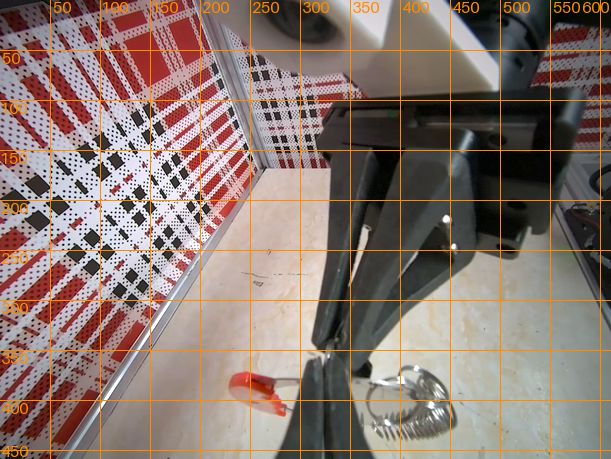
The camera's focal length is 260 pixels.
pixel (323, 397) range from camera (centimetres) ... 8
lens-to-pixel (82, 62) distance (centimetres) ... 41
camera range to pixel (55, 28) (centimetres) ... 38
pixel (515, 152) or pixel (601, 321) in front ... pixel (515, 152)
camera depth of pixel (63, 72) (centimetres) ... 39
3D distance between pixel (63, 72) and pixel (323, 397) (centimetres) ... 54
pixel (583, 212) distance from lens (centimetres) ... 44
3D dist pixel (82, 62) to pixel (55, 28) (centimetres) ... 4
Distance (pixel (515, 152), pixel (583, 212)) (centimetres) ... 56
